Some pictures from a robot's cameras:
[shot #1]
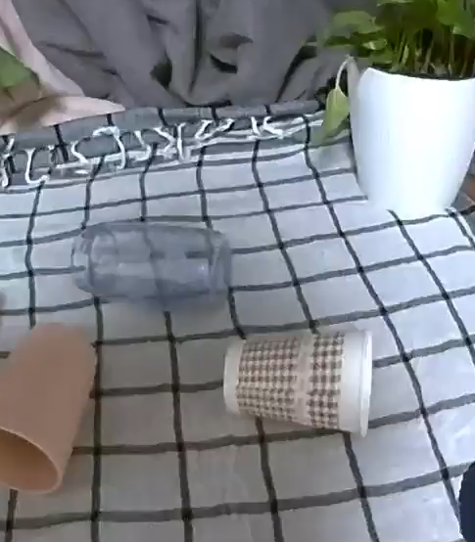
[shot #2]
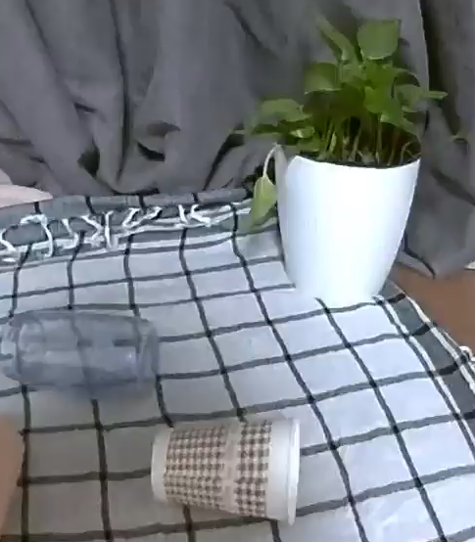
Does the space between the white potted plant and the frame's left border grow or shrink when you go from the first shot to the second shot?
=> shrink
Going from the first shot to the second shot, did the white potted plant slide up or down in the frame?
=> down
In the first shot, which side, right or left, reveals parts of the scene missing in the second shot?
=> left
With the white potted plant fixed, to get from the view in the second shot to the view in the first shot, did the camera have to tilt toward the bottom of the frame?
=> yes
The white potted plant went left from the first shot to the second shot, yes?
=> yes
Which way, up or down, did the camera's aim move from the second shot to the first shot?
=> down
